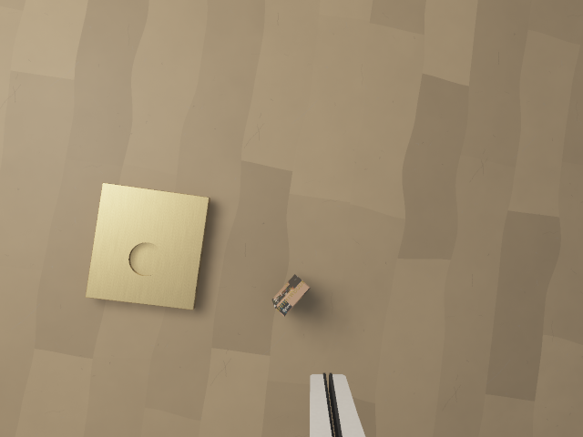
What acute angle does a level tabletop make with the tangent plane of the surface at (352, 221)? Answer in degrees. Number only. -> 0
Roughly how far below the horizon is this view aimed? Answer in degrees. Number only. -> 84
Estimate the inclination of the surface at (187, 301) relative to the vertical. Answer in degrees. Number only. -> 90
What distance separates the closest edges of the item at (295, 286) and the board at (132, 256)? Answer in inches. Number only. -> 2.9
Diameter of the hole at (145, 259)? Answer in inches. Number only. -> 1.2
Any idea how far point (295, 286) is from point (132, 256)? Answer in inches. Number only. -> 6.2
